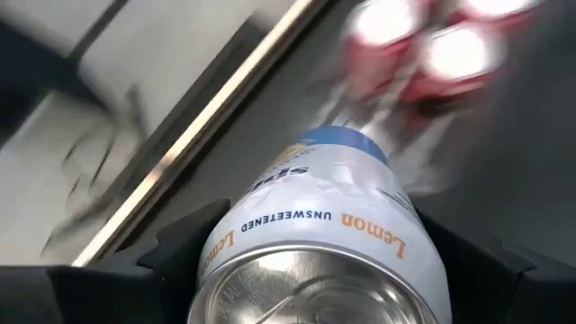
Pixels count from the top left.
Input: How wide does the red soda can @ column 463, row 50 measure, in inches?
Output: 3 inches
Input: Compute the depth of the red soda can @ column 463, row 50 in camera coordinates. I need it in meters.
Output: 0.26 meters
